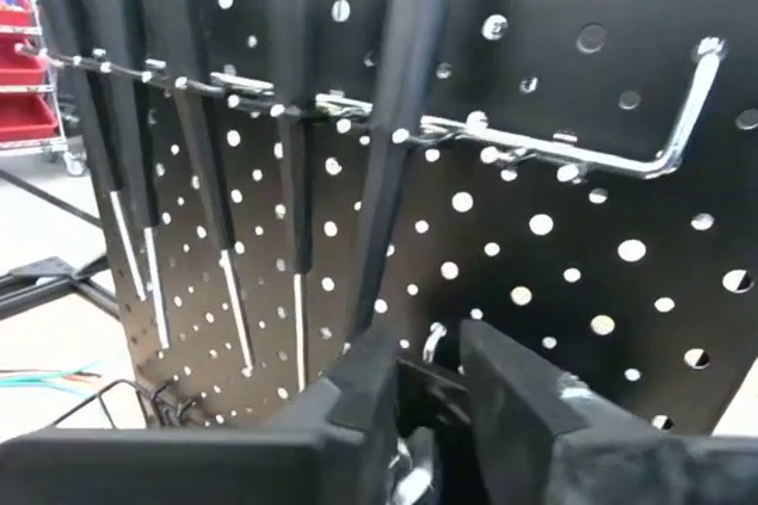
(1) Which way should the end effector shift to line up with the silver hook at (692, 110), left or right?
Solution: right
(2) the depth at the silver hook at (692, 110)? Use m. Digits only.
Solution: 0.10
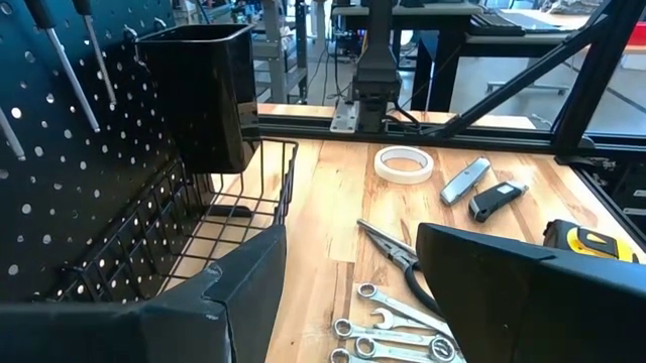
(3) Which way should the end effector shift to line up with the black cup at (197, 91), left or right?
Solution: left
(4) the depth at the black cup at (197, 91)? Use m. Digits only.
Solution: 0.28
